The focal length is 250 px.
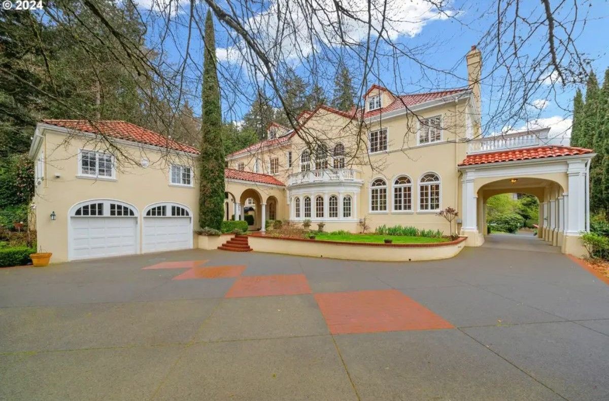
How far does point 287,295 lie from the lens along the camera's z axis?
19.2 feet

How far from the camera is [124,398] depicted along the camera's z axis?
252 cm

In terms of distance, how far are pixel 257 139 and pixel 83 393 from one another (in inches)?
162

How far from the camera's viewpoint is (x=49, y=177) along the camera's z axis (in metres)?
10.6

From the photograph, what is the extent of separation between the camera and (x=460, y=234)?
13188mm

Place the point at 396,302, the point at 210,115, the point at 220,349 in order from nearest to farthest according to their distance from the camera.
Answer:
the point at 220,349
the point at 396,302
the point at 210,115

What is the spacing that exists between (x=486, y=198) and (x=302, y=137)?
17.9m

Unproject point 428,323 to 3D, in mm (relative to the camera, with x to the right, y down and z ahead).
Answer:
(2091, 2078, 4195)

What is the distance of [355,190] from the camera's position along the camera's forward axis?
17188mm

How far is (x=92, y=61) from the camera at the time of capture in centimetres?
427

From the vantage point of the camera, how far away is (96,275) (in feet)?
27.0

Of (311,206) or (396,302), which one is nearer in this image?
(396,302)

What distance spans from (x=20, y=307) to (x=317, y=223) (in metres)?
14.0

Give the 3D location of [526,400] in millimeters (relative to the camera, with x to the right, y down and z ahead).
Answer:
(2176, 1960, 2439)

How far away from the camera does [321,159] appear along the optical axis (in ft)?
15.7

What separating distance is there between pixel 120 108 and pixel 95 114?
5.00 feet

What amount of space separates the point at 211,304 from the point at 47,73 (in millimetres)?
5000

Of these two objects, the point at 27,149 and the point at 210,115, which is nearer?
the point at 210,115

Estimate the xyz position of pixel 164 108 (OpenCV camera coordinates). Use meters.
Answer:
(-2.59, -1.70, 4.60)

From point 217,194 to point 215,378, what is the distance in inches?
516

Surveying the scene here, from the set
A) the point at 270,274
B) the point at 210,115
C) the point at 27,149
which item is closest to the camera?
the point at 270,274

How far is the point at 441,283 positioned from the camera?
668cm
